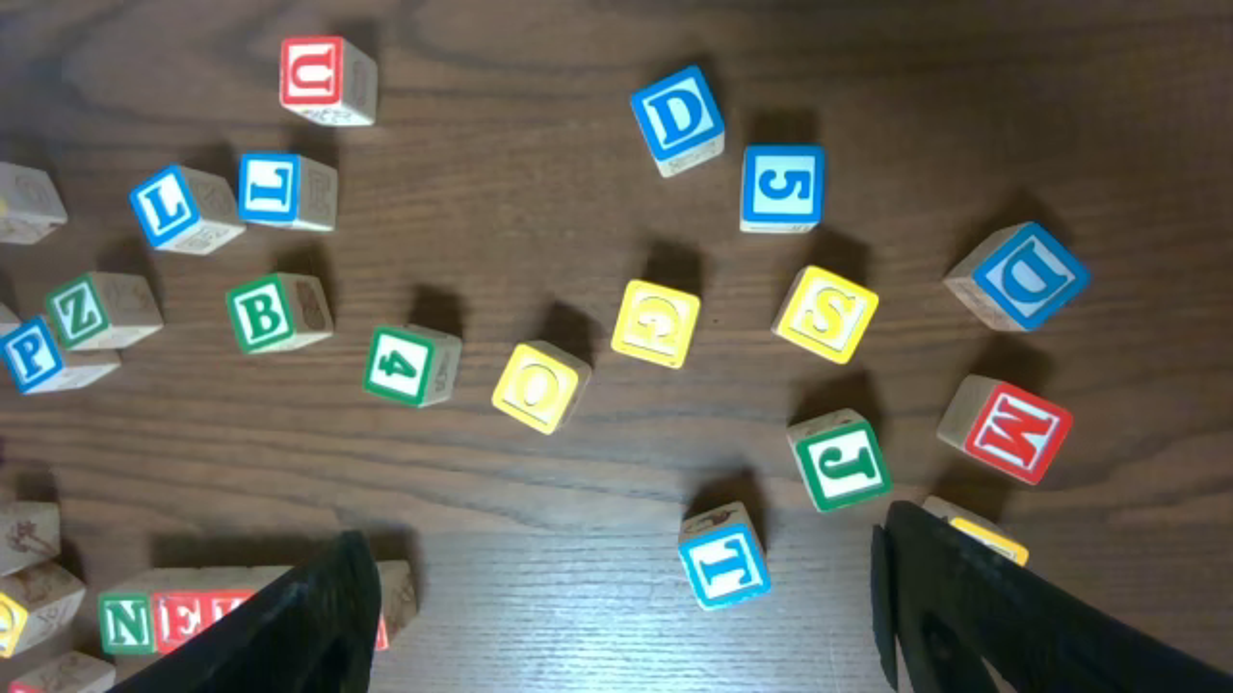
From where this photo was taken, how far away is the yellow cube seen at <829, 308> in cm? Roughly is fine. Digits only.
24
Is the yellow cube seen at <829, 308>'s width under 2 centimetres?
No.
What's the length of the vector from the yellow cube seen at <829, 308> to the blue-lettered cube seen at <721, 547> in cm? Roughly is fine. Digits only.
10
What's the grasp width for the blue-lettered cube seen at <721, 547> in cm? Roughly is fine. Digits only.
3
